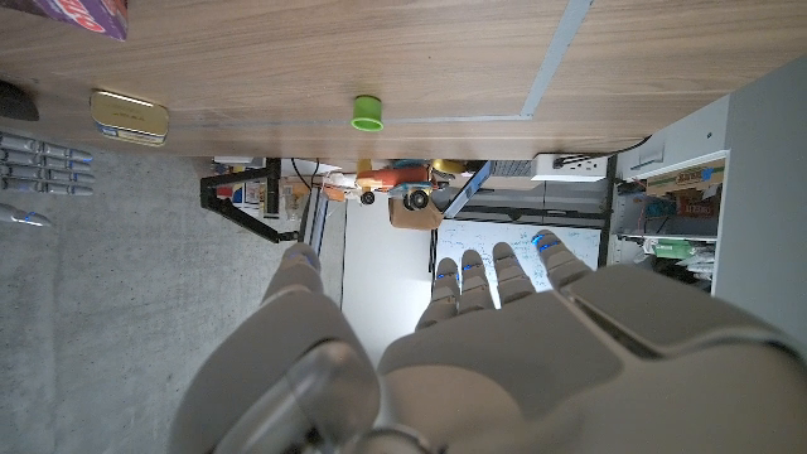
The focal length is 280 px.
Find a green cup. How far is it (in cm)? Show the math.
Pixel: (366, 121)
Endpoints: (366, 96), (366, 130)
Apparent size = 130 - 96 = 34 px
True size ≈ 4.8 cm
Depth = focal length · true size / apparent size = 280 · 4.8 / 34 = 39.5 cm
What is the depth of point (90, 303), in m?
0.915
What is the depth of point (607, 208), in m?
2.037
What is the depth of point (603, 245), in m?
1.980
